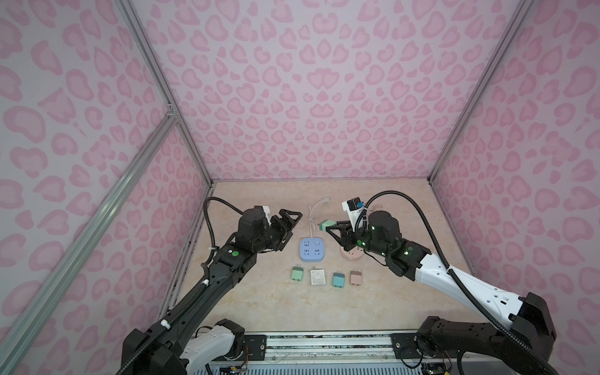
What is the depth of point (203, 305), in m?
0.46
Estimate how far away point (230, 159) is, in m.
1.17
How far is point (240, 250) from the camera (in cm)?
58.0
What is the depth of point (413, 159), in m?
1.18
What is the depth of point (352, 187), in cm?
120.5
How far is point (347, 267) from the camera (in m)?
0.92
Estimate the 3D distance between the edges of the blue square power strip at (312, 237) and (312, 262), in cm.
9.8
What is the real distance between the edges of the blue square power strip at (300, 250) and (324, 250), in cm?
10.0
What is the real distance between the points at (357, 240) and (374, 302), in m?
0.34
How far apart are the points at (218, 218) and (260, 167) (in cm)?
32.9
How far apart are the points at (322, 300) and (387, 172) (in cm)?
74.6
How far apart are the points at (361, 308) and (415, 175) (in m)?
0.78
